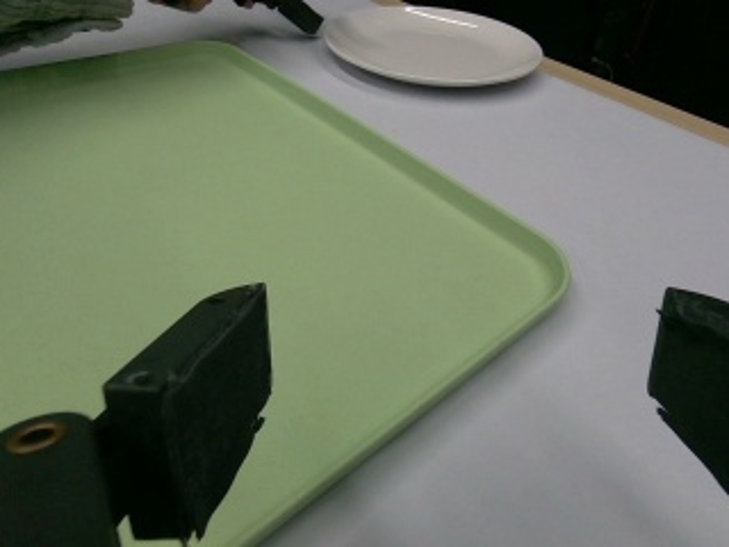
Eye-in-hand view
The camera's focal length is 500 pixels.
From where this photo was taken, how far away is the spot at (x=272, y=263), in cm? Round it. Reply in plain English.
The z-distance from the camera to the spot at (x=272, y=263) is 25 centimetres.
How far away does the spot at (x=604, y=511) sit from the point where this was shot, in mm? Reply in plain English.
The camera sees the spot at (x=604, y=511) at a depth of 164 millimetres.
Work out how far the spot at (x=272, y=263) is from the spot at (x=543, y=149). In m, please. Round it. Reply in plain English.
The estimated distance from the spot at (x=543, y=149) to the spot at (x=272, y=263) is 0.22 metres.
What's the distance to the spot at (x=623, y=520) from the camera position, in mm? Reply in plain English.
The camera sees the spot at (x=623, y=520) at a depth of 162 millimetres.
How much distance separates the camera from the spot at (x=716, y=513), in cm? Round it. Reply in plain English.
The spot at (x=716, y=513) is at a depth of 16 centimetres.
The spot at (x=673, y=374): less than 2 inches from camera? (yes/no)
no
